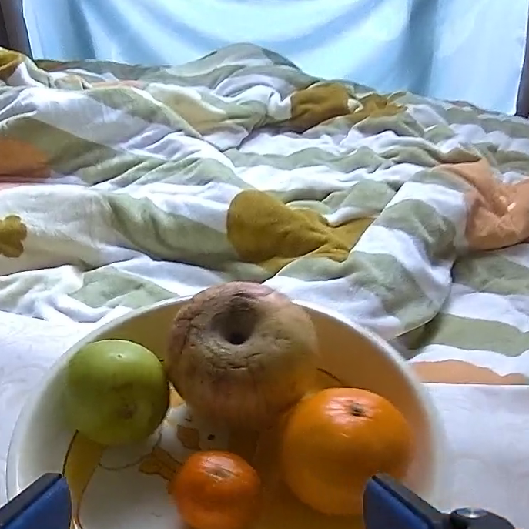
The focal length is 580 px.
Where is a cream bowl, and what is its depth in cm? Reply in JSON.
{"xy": [36, 444], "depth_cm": 26.1}
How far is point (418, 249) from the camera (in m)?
0.624
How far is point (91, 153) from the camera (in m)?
0.850
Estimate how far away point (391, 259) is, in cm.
58.3
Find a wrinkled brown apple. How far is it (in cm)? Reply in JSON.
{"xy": [242, 356], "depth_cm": 24.9}
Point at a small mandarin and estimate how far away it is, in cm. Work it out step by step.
Position in the image: (217, 492)
Edge pixels: (176, 505), (259, 477)
Size in the image = √((259 - 176)² + (505 - 477)²) = 88 px
Physical size ≈ 3.7 cm
Distance = focal length · physical size / size in the image = 580 · 3.7 / 88 = 24.4 cm
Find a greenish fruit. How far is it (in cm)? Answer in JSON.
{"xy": [116, 393], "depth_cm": 25.8}
